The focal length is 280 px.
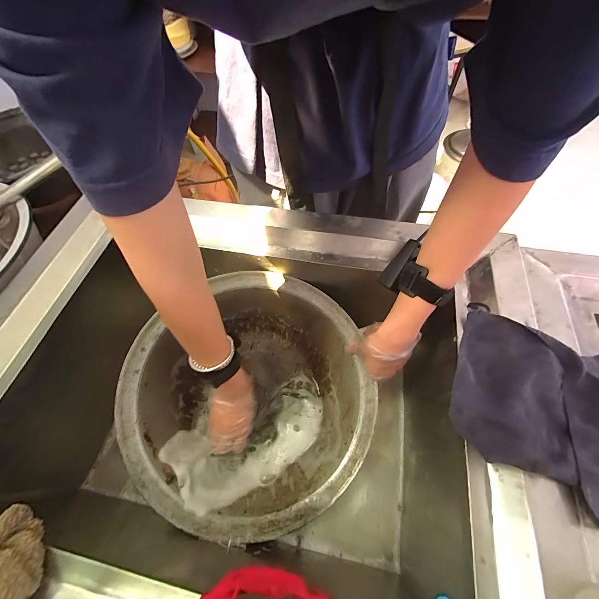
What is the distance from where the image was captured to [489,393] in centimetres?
29.2

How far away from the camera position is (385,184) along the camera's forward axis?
47.5 cm

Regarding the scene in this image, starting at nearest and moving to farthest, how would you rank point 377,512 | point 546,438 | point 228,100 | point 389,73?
point 546,438
point 389,73
point 228,100
point 377,512

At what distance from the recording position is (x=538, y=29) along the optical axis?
0.582 ft

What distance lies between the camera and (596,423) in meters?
0.26

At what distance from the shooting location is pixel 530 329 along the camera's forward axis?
321mm

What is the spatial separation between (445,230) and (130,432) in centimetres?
47.5

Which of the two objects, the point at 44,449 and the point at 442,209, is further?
the point at 44,449

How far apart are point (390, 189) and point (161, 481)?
57.4 centimetres

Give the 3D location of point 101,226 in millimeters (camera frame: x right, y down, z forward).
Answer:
(-324, -119, 459)

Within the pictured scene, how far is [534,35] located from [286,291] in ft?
1.22

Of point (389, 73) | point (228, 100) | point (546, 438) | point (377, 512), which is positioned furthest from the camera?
point (377, 512)

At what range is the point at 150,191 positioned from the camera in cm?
20.2

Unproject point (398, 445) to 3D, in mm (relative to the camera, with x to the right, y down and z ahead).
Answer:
(172, 253, 486)

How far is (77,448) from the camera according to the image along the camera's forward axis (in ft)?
1.48

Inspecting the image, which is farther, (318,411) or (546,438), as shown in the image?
(318,411)

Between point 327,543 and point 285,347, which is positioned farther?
point 285,347

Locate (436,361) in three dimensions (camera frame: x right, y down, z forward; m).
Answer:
(0.199, 0.091, 0.408)

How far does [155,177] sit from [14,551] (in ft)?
1.11

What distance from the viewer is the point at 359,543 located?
430 mm

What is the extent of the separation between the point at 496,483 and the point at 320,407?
0.959ft

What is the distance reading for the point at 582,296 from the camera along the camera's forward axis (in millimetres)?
367

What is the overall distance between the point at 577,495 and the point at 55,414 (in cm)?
62.7
